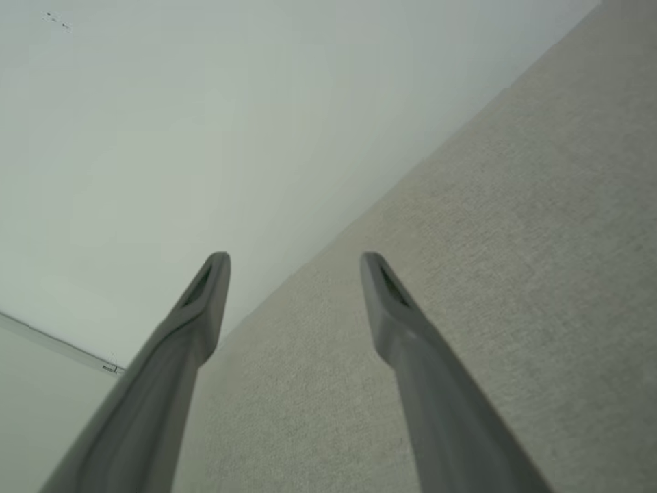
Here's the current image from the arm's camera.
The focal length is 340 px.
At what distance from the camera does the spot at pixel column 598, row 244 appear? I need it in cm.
19.4
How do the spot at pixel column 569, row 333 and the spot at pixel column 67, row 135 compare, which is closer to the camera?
spot at pixel column 569, row 333
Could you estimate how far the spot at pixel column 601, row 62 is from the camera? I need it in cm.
27.7
